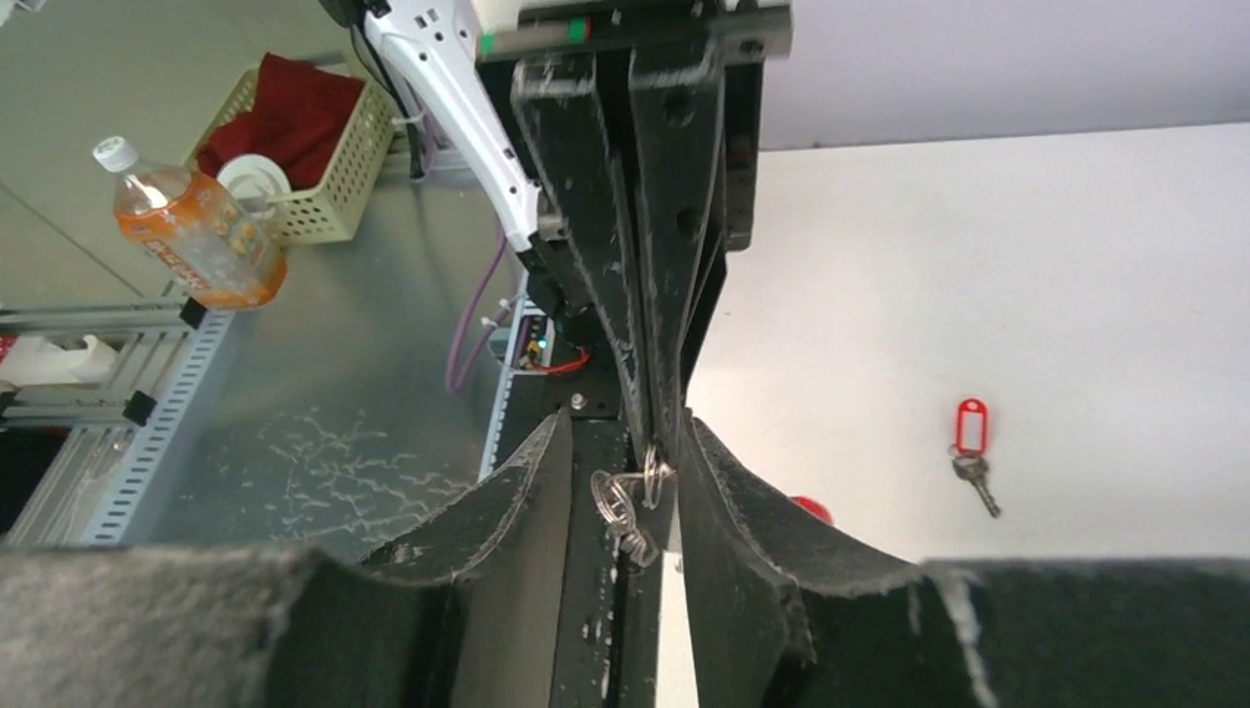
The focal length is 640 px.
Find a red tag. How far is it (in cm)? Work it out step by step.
Position in the image: (975, 413)
Opposite edges: (972, 398), (972, 453)
Size in the image = 453 - 398 = 55 px
True size ~ 4.4 cm
Distance = focal length * true size / size in the image = 640 * 4.4 / 55 = 51.2 cm
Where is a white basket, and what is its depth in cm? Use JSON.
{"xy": [319, 213], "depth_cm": 70.3}
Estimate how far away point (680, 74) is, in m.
0.144
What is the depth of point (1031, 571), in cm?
3.3
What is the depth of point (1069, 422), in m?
0.508
